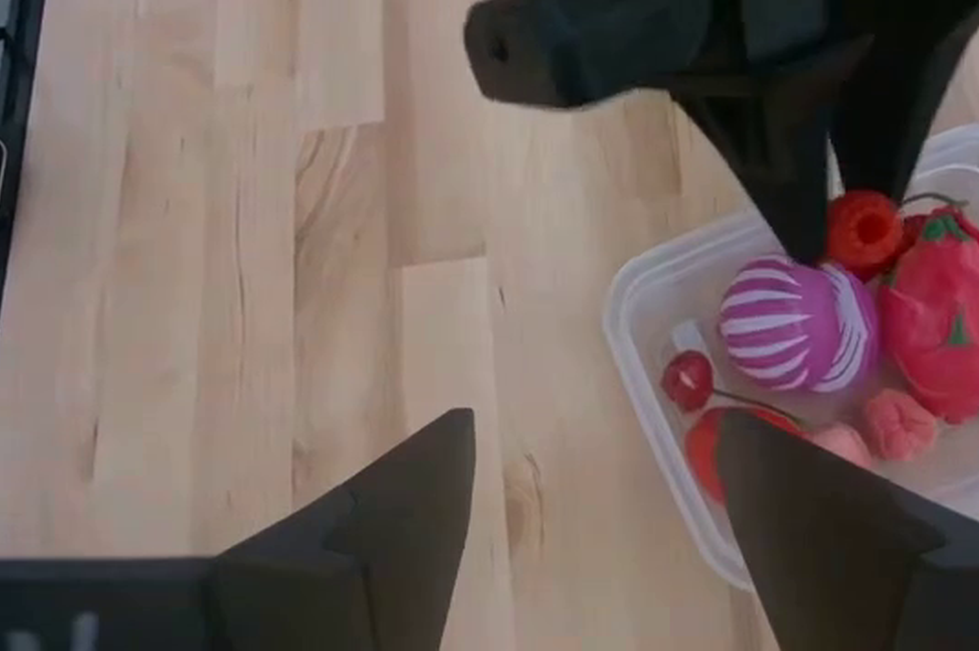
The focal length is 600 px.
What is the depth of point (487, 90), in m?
0.126
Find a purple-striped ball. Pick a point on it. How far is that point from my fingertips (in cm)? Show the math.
Where the fingertips would meet: at (606, 427), depth ≈ 10.9 cm
Purple-striped ball: at (800, 326), depth ≈ 20.7 cm
Ahead = object depth − fingertip depth = 20.7 − 10.9 = 9.8 cm
Right of the fingertips ≈ 7.8 cm
Down from the fingertips ≈ -1.8 cm
Total distance = √(ahead² + right² + down²) = √(9.8² + 7.8² + (-1.8)²) = 12.7 cm
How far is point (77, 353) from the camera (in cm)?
27.7
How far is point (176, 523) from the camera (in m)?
0.253
